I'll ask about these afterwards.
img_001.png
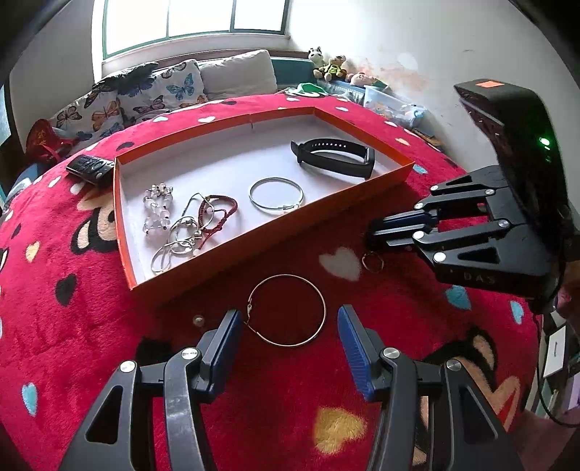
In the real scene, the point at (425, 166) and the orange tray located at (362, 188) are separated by 21.1cm, point to point.
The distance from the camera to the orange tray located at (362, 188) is 18.2cm.
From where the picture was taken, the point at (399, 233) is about 14.9cm away.
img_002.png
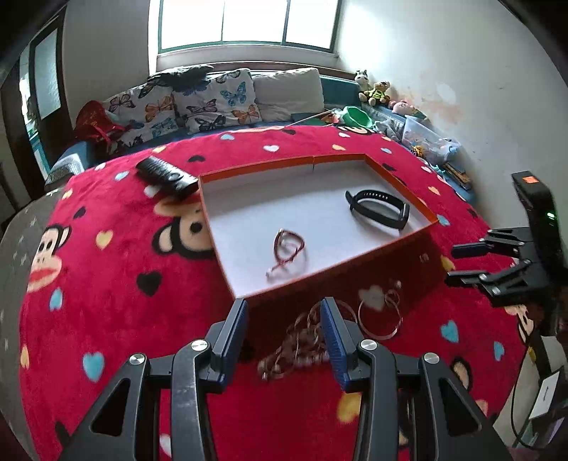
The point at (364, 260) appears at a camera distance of 22.2cm.
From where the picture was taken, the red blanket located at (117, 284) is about 19.1cm away.
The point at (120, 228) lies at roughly 24.0cm from the camera.
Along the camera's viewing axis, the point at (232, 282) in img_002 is 20.8cm out.
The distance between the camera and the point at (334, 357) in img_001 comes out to 11.9cm.
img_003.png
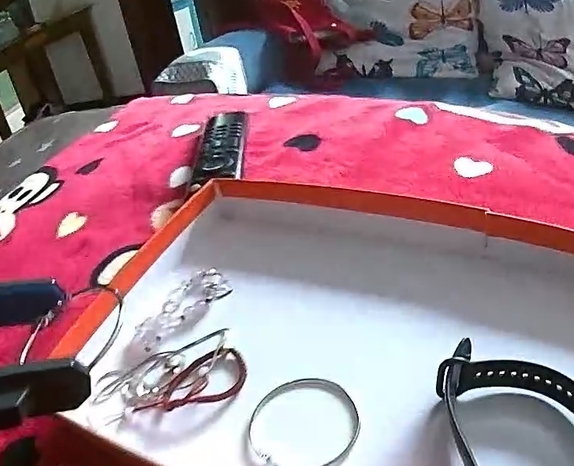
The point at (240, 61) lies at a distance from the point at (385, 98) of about 44.8cm.
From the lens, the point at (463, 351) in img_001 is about 12.2cm away.
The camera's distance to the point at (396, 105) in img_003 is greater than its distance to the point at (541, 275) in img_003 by 23.0cm.
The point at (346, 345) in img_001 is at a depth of 9.8cm.
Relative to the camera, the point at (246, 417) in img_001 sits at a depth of 9.3cm.
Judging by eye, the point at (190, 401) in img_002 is 4.8cm from the camera.
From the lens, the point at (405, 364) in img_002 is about 6.7cm away.
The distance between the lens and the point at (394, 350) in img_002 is 17.5cm.
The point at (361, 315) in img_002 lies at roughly 19.9cm from the camera.
